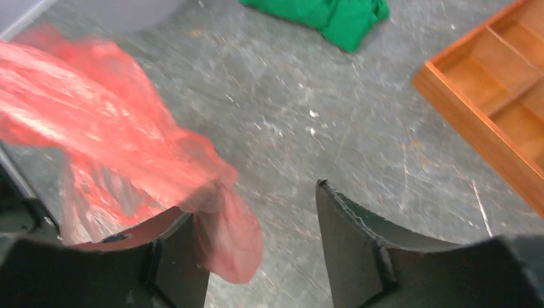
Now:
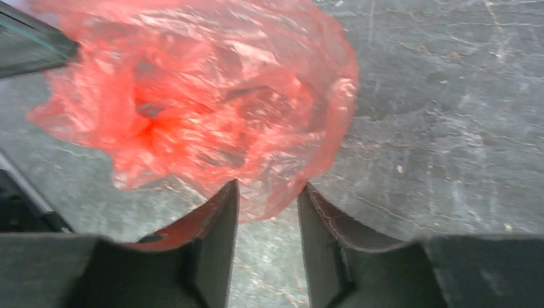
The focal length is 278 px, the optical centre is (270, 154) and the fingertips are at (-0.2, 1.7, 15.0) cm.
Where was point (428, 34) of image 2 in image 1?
[369, 176]
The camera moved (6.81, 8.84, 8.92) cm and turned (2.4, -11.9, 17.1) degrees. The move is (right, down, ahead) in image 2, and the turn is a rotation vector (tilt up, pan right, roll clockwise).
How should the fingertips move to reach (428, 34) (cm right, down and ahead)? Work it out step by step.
In image 1: (369, 176)
Lens distortion: small
With the camera's turn undone = (369, 176) rotated by (-2.4, 11.9, -17.1) degrees = (444, 148)
Parallax in y = 148 − 34 = 114 px
Pixels from centre = 148 − 154 = -6 px
Depth = (focal length × move down − pixels from centre × move ahead) ÷ parallax = (278 × 8.84 − (-6) × 8.92) ÷ 114 = (2457.52 − (-53.52)) ÷ 114 = 2511.04 ÷ 114 = 22.0 cm
Right of the camera = (x − centre x) × depth ÷ focal length = (428 − 270) × 22.0 ÷ 278 = 12.5 cm
Down from the camera = (y − centre y) × depth ÷ focal length = (34 − 154) × 22.0 ÷ 278 = -9.5 cm
Offset = (right, down, depth) − fingertips = (12.5, -9.5, 22.0) − (-0.2, 1.7, 15.0) = (12.7, -11.2, 7.0) cm
Between the fingers? no
